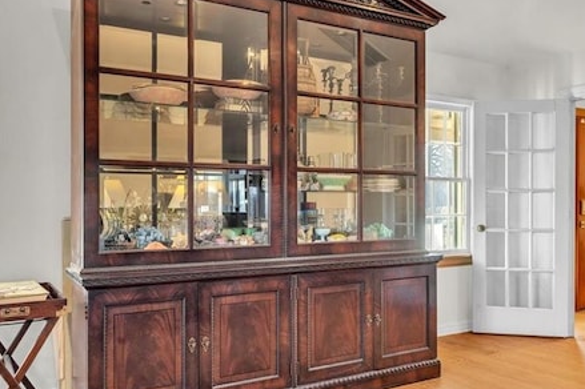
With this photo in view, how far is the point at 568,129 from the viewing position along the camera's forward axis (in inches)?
202

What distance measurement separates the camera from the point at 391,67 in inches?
151

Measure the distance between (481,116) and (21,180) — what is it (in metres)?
4.03

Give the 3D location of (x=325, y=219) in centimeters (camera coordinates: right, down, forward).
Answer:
(21, 16, 353)

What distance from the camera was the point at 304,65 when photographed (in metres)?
3.46

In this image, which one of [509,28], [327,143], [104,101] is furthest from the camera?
[509,28]

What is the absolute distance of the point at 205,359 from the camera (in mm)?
2909

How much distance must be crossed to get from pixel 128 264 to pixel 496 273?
373cm

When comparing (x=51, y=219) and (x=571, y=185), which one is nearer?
(x=51, y=219)

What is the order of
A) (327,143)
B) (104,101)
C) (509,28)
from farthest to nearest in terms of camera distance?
1. (509,28)
2. (327,143)
3. (104,101)

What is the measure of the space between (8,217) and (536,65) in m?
4.80

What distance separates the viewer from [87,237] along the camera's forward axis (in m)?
2.67

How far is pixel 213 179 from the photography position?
3.11 m

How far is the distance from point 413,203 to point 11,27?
278 cm

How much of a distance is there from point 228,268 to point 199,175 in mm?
545

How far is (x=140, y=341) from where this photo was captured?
2735 mm

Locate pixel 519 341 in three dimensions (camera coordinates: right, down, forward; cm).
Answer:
(200, 131, 488)

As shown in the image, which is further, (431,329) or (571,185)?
(571,185)

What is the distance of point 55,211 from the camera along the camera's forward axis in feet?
10.8

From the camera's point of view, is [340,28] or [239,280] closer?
[239,280]

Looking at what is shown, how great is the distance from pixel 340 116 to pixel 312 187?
1.71ft

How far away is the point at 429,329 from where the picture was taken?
382 centimetres

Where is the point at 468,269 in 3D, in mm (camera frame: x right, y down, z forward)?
(1681, 724, 5285)
